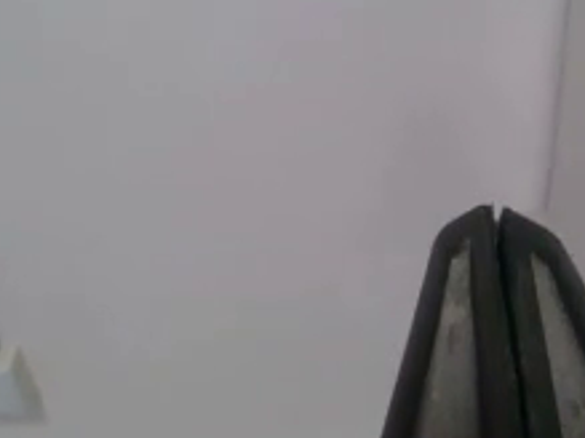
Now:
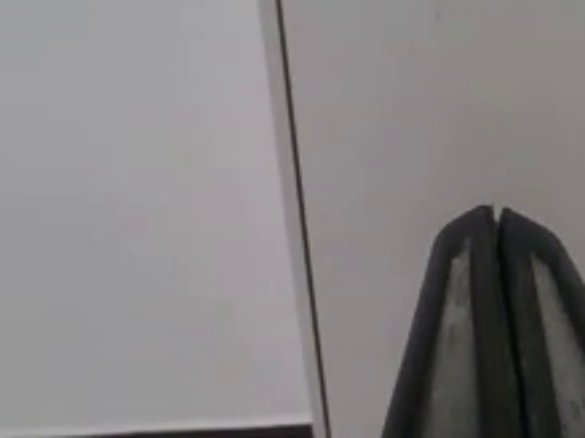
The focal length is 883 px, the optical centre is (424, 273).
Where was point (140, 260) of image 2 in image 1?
[355, 313]
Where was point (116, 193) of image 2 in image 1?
[344, 250]
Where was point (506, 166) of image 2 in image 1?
out of view
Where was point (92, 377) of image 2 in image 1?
[285, 424]
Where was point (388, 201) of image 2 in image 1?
out of view
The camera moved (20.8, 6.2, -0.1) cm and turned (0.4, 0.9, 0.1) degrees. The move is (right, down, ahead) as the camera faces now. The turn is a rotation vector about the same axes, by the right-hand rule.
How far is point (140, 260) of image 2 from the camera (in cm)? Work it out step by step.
In image 1: (355, 313)
Lens distortion: small
With the camera's turn undone = (355, 313) rotated by (-0.4, -0.9, -0.1) degrees = (341, 319)
Disparity in x = 341 − 140 = 201 px
Pixels from centre = 341 − 424 = -83 px
Depth = (focal length × move right − pixels from centre × move ahead) ÷ disparity = (883 × 20.8 − (-83) × (-0.1)) ÷ 201 = (18366.4 − 8.3) ÷ 201 = 18358.1 ÷ 201 = 91.3 cm
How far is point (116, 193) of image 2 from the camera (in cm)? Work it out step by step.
In image 1: (344, 250)
Lens distortion: small
With the camera's turn undone = (344, 250) rotated by (-0.4, -0.9, -0.1) degrees = (330, 256)
Disparity in x = 330 − 116 = 214 px
Pixels from centre = 330 − 424 = -94 px
Depth = (focal length × move right − pixels from centre × move ahead) ÷ disparity = (883 × 20.8 − (-94) × (-0.1)) ÷ 214 = (18366.4 − 9.4) ÷ 214 = 18357 ÷ 214 = 85.8 cm
